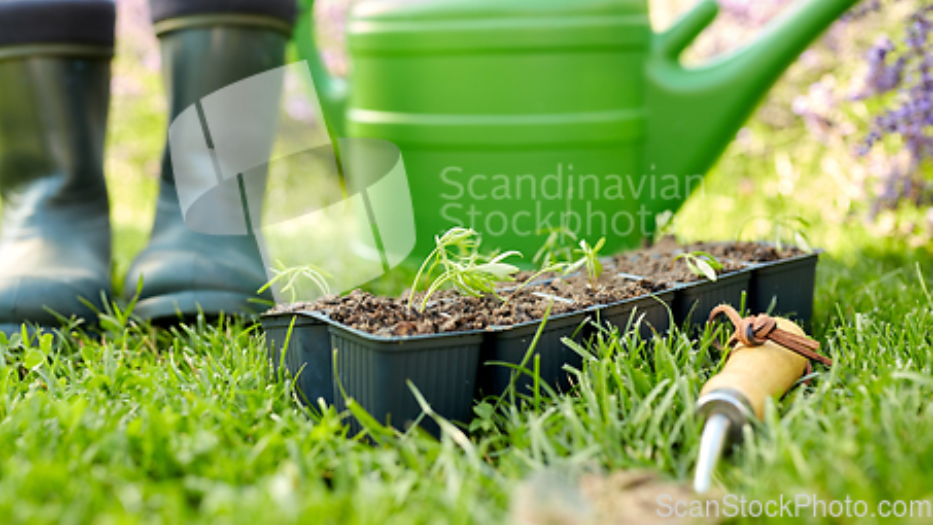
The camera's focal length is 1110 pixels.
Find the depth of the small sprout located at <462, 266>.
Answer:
677 millimetres
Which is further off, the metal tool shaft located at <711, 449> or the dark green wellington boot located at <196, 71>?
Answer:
the dark green wellington boot
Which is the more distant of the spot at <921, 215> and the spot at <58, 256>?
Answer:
the spot at <921, 215>
